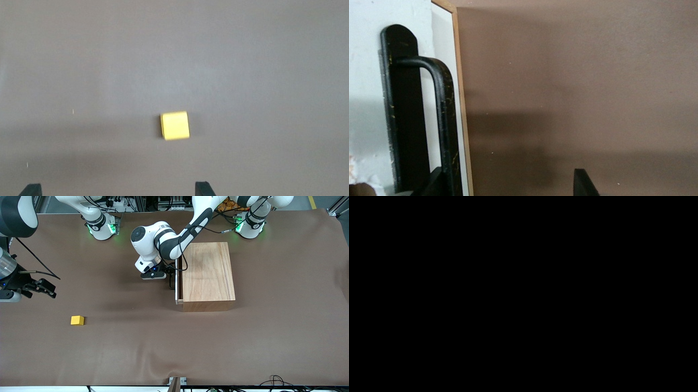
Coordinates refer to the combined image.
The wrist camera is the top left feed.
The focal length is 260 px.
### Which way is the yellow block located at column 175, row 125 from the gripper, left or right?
right

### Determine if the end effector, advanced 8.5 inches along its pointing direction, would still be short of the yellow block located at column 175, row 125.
Yep

